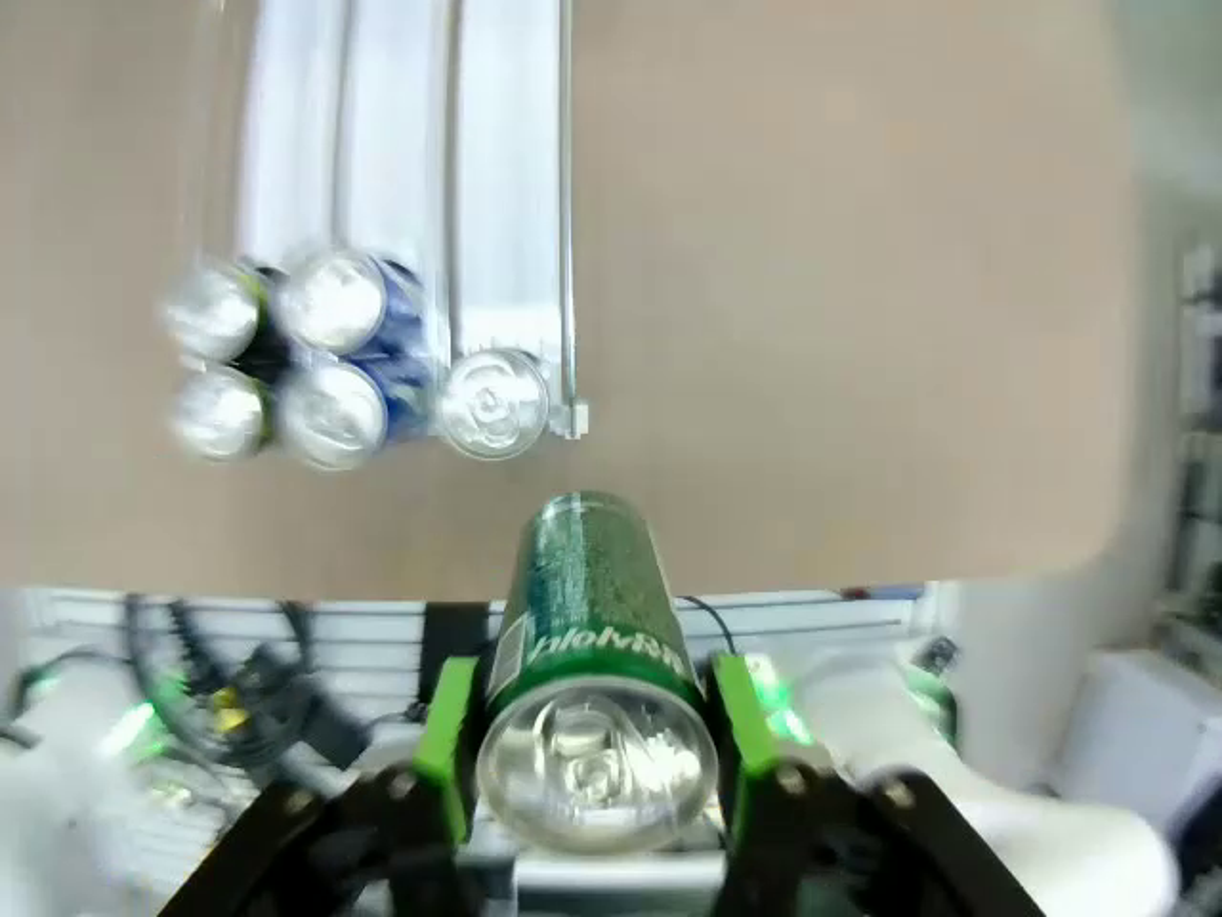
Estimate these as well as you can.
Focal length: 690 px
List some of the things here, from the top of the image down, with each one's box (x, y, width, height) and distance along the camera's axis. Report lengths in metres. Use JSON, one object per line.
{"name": "blue soda can", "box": [273, 250, 153, 109], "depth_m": 0.296}
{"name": "silver can", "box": [162, 260, 107, 103], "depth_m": 0.306}
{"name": "silver can", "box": [435, 350, 115, 110], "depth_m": 0.310}
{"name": "blue soda can", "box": [277, 355, 155, 115], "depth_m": 0.306}
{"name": "silver can", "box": [172, 367, 99, 95], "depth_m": 0.318}
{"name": "white box", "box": [1050, 650, 172, 187], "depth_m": 1.370}

